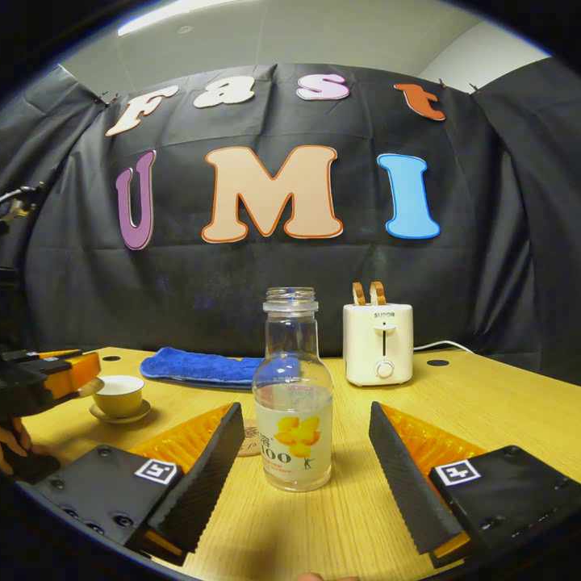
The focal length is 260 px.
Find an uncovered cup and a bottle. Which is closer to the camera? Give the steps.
Uncovered cup: at (119, 394), depth ≈ 25.5 cm
Bottle: at (292, 395), depth ≈ 17.5 cm
Comparison: 17.5 < 25.5
Answer: bottle
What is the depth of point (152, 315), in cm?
72.5
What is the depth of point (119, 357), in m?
0.634
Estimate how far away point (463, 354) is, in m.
0.664
